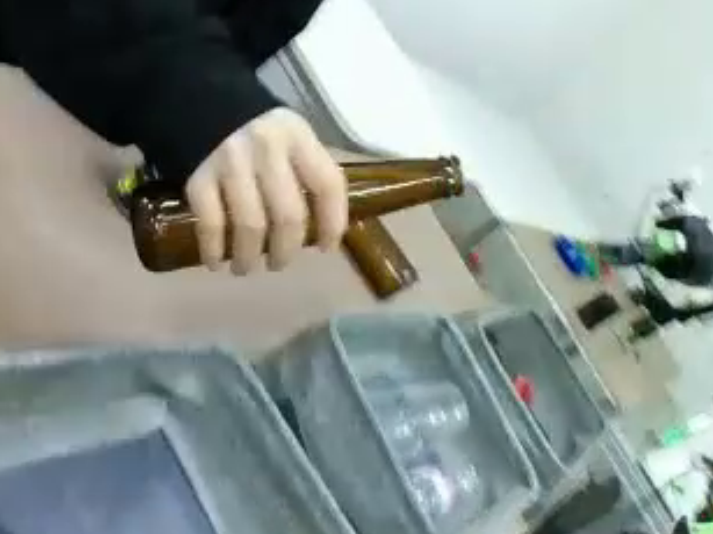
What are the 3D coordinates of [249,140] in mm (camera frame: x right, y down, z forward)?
(-59, -70, 456)

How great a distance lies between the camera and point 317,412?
63.2 centimetres

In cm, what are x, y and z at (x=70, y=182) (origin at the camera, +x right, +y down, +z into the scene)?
(-24.0, -7.4, 68.2)

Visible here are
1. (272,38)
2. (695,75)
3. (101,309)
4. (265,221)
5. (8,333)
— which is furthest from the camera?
(695,75)

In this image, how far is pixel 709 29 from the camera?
3.67 metres

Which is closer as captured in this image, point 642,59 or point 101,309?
point 101,309

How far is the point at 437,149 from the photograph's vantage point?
169.2 centimetres

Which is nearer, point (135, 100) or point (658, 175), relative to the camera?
point (135, 100)

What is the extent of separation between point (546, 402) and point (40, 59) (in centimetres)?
90.8

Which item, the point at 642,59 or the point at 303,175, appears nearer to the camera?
the point at 303,175

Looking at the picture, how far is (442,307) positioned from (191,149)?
739 mm

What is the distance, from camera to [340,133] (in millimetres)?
1391

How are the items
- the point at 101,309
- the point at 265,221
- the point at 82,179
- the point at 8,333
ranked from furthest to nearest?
1. the point at 82,179
2. the point at 101,309
3. the point at 8,333
4. the point at 265,221

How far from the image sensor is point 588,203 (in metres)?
3.96

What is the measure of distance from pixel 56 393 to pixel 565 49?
3704 millimetres

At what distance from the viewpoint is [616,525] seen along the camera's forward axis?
6.736 ft

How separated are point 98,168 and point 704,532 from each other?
0.68m

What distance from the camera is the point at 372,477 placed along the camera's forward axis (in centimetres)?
61.5

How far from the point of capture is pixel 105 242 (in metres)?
0.67

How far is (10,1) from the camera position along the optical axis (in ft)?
1.65

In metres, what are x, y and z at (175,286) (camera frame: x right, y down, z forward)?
(-0.156, 0.016, 0.715)

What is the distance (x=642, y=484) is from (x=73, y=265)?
1.78 metres
